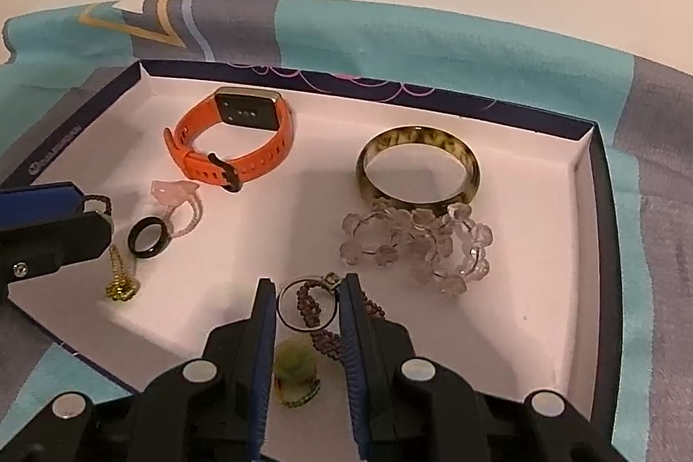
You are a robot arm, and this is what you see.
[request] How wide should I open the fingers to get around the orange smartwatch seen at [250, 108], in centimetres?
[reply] 6.7 cm.
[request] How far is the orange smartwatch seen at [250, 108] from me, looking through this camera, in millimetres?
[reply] 242 mm.
